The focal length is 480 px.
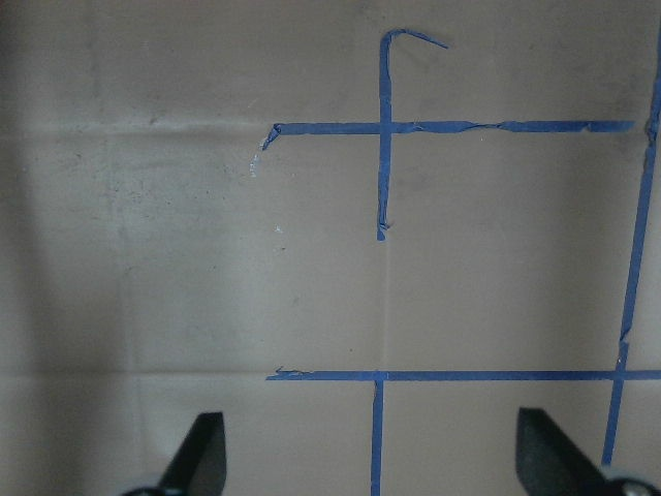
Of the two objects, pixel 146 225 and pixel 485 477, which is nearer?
pixel 146 225

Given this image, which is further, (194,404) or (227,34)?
(194,404)

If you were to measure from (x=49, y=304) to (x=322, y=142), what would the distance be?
12.17 inches

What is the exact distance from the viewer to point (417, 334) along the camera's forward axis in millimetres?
471

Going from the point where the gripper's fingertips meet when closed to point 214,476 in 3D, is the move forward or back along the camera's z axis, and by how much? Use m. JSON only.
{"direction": "back", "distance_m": 0.027}

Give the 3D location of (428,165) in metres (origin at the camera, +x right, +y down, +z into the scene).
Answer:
(0.086, -0.074, 0.434)

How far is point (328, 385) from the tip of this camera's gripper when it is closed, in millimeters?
335

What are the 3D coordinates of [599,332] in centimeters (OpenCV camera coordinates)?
(26.1, 8.2, 46.8)

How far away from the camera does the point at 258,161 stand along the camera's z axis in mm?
435

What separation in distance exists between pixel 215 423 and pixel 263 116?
1.092 ft

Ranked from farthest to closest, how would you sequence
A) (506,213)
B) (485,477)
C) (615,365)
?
(485,477), (615,365), (506,213)

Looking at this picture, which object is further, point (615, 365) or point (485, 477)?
point (485, 477)

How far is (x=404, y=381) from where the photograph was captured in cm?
48.3

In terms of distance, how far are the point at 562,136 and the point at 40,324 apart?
524 mm

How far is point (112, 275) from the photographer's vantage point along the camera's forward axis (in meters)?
0.460

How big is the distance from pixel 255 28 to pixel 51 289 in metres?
0.313

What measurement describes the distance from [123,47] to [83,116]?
0.071 meters

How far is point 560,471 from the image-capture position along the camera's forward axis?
0.383 ft

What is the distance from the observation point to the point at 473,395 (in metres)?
0.485

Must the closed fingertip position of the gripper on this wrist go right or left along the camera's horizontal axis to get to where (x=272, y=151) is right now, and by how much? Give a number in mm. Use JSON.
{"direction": "left", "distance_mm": 66}

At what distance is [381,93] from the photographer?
42.0cm

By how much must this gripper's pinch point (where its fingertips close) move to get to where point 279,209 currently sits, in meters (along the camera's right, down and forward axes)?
(-0.061, -0.094, 0.284)

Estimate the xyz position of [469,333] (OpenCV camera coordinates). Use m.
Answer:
(0.134, 0.083, 0.470)

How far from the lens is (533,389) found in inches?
19.03

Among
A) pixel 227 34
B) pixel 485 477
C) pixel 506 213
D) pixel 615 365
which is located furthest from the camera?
pixel 485 477

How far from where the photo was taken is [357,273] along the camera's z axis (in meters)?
0.458

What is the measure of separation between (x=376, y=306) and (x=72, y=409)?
33.1 centimetres
